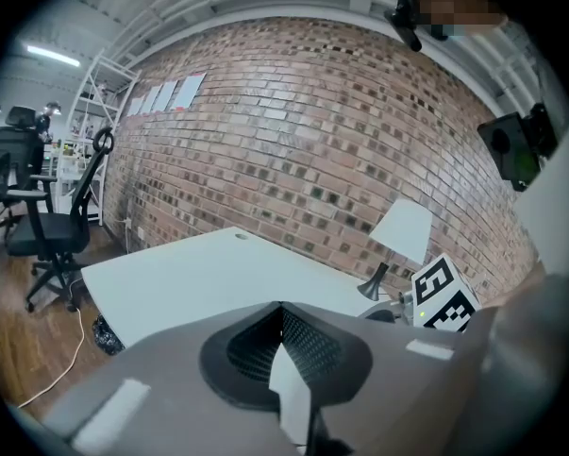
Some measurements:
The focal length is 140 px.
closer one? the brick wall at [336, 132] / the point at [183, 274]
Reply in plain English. Of the brick wall at [336, 132] and the point at [183, 274], nearest the camera position is the point at [183, 274].
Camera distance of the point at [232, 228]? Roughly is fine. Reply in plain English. The picture puts the point at [232, 228] at a depth of 64cm.
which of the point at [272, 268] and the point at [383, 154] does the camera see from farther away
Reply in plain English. Seen from the camera, of the point at [272, 268] and the point at [383, 154] the further one is the point at [383, 154].
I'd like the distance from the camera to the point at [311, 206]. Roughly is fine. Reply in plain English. The point at [311, 206] is at a depth of 62cm.
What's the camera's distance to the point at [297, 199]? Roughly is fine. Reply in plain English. The depth at the point at [297, 199] is 62cm.
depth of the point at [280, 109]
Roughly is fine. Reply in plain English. The range from the camera to the point at [280, 109] is 57cm.
